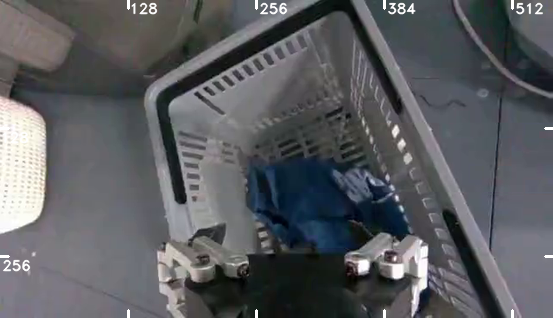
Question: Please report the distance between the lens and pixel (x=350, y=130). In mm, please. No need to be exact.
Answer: The camera sees pixel (x=350, y=130) at a depth of 479 mm.

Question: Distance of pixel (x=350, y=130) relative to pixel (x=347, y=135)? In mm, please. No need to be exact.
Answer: From pixel (x=347, y=135) to pixel (x=350, y=130) it is 10 mm.

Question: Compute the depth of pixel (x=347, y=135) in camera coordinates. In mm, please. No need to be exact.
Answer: Judging by eye, pixel (x=347, y=135) is 480 mm from the camera.

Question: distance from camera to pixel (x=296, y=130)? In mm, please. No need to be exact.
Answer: Pixel (x=296, y=130) lies at roughly 510 mm from the camera.

